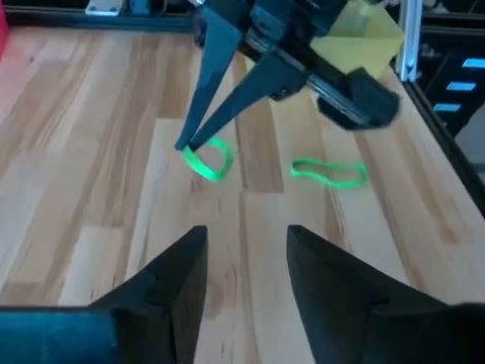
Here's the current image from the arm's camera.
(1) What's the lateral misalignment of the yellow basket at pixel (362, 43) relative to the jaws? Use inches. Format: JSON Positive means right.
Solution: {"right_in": 6}
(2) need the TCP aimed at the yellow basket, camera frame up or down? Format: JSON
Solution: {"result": "up"}
